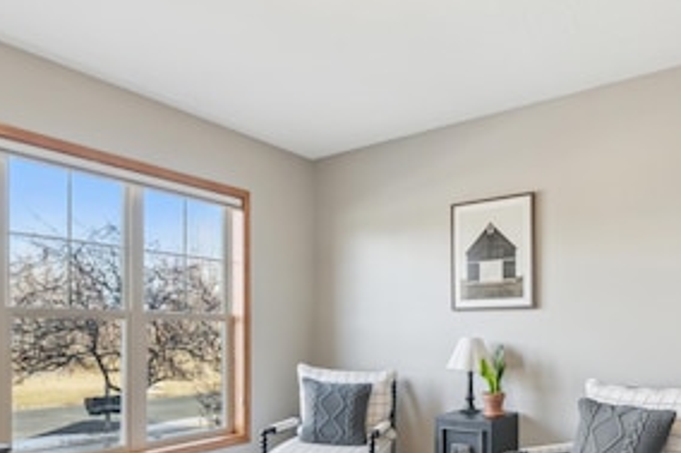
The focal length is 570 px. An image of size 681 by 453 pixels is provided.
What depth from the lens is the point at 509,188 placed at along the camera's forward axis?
378cm

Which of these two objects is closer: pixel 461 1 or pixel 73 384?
pixel 461 1

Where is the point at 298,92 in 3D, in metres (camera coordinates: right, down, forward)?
(-0.22, -0.76, 3.72)

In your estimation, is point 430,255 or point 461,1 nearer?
point 461,1

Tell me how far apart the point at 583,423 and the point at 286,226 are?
280 centimetres

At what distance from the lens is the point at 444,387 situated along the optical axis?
3.86 meters

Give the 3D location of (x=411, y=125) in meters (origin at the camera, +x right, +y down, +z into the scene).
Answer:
(0.53, -0.67, 4.23)

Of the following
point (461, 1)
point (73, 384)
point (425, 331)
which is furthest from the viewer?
point (425, 331)

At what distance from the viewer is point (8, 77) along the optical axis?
10.9 ft

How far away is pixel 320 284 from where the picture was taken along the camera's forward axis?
4.81 metres

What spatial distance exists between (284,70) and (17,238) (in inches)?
66.5

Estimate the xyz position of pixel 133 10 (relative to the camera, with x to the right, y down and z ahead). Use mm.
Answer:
(-899, -921, 2945)

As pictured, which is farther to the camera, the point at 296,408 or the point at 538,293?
the point at 296,408

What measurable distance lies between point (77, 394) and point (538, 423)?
2789 mm

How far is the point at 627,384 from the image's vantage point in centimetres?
302

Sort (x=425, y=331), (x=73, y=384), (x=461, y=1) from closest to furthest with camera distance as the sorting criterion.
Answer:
(x=461, y=1), (x=73, y=384), (x=425, y=331)

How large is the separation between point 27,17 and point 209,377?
233cm

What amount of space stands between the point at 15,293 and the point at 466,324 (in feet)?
8.71

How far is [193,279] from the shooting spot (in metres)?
4.13

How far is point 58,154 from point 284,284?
5.83ft

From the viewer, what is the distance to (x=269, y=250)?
4.54 meters

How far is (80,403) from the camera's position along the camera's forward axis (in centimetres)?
343

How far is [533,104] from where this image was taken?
12.3ft
